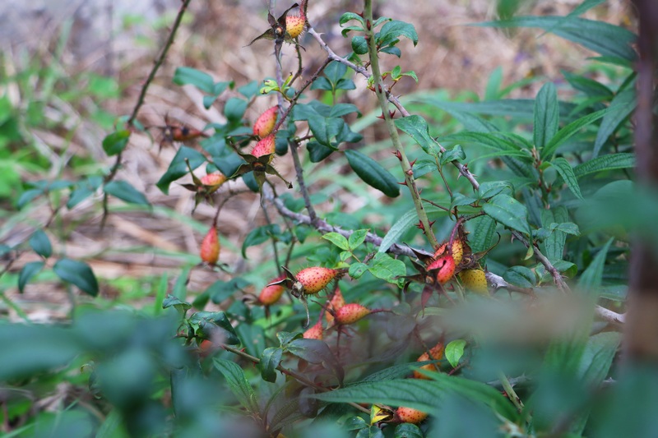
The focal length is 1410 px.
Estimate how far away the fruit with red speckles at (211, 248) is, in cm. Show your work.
Edges: (213, 226), (208, 264)
Actual size ≈ 2.0 cm
Size in pixels = √((213 - 208)² + (264 - 226)²) = 38 px
Depth = focal length × actual size / size in pixels = 1410 × 2.0 / 38 = 74.2 cm
